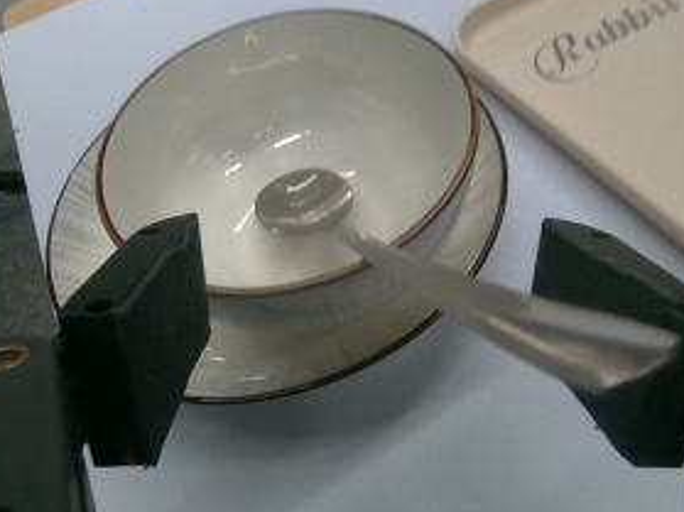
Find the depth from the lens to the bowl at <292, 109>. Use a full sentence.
In camera coordinates, the bowl at <292, 109> has a depth of 20.7cm.
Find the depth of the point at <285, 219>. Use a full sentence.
In camera coordinates, the point at <285, 219> has a depth of 20.3cm.
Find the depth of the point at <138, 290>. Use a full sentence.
In camera coordinates, the point at <138, 290> has a depth of 7.9cm.
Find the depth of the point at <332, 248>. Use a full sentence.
In camera coordinates, the point at <332, 248> has a depth of 19.4cm.
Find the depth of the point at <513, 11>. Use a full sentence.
In camera coordinates, the point at <513, 11> has a depth of 28.8cm.
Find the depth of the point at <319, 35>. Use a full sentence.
In camera coordinates, the point at <319, 35> has a depth of 19.2cm.
